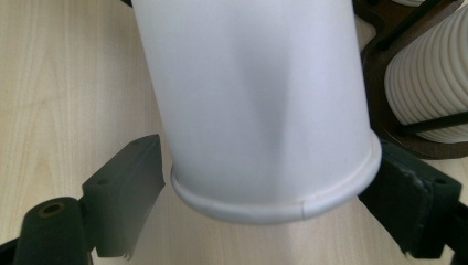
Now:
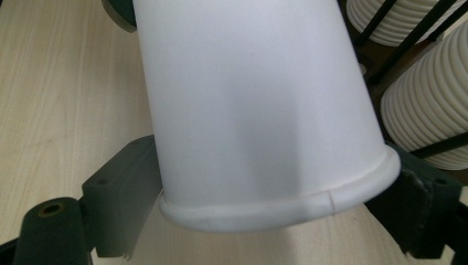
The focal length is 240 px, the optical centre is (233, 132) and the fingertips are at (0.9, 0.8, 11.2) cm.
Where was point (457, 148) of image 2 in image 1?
[456, 126]
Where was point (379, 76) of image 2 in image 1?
[388, 41]
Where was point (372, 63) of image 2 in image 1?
[383, 25]
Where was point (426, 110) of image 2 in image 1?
[432, 85]
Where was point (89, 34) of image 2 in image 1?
out of view
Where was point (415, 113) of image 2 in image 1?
[420, 86]
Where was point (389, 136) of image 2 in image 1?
[389, 107]
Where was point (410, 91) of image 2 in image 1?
[418, 61]
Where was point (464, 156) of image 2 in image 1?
[460, 132]
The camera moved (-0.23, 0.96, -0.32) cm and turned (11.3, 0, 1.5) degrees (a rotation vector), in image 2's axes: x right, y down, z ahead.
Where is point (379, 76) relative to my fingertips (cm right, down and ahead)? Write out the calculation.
In image 1: (388, 41)
Lens distortion: small
Corrected for the turn = (388, 41) rotated by (-11.3, 0, -1.5) degrees = (378, 88)
Parallax in y = 88 - 76 = 12 px
Pixels from centre = 88 - 132 = -44 px
Depth = (focal length * move down - pixels from centre * move ahead) / parallax = (240 * 0.96 - (-44) * (-0.32)) / 12 = (230.4 - 14.08) / 12 = 216.32 / 12 = 18.0 cm
Right of the camera = (x - centre x) * depth / focal length = (379 - 233) * 18.0 / 240 = 10.9 cm
Down from the camera = (y - centre y) * depth / focal length = (76 - 132) * 18.0 / 240 = -4.2 cm
Offset = (right, down, depth) - fingertips = (10.9, -4.2, 18.0) - (0.9, 0.8, 11.2) = (10.0, -5.0, 6.8) cm
Between the fingers? no
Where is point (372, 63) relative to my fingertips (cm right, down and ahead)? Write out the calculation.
In image 1: (383, 25)
Lens distortion: small
Corrected for the turn = (383, 25) rotated by (-11.3, 0, -1.5) degrees = (371, 74)
Parallax in y = 74 - 63 = 11 px
Pixels from centre = 74 - 132 = -58 px
Depth = (focal length * move down - pixels from centre * move ahead) / parallax = (240 * 0.96 - (-58) * (-0.32)) / 11 = (230.4 - 18.56) / 11 = 211.84 / 11 = 19.3 cm
Right of the camera = (x - centre x) * depth / focal length = (372 - 233) * 19.3 / 240 = 11.2 cm
Down from the camera = (y - centre y) * depth / focal length = (63 - 132) * 19.3 / 240 = -5.5 cm
Offset = (right, down, depth) - fingertips = (11.2, -5.5, 19.3) - (0.9, 0.8, 11.2) = (10.3, -6.3, 8.1) cm
Between the fingers? no
